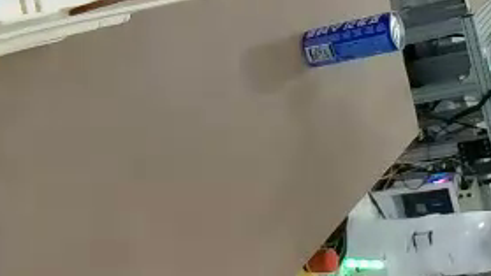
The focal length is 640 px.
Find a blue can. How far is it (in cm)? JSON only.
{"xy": [372, 36], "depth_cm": 81.8}
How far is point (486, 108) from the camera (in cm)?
262.6
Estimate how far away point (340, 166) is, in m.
0.909
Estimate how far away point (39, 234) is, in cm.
43.1
